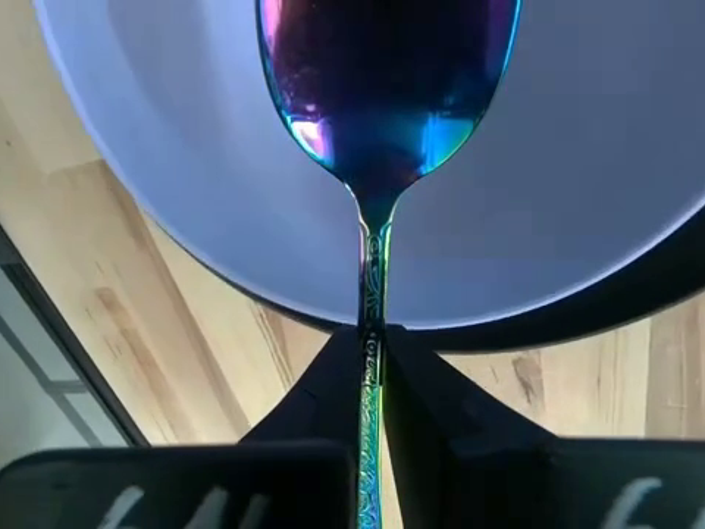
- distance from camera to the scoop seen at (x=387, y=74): 9.3cm
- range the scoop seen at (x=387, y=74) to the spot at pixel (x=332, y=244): 6.0cm
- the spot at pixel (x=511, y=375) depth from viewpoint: 23.6cm
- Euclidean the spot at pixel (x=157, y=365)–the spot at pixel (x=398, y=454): 24.8cm
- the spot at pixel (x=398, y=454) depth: 8.2cm
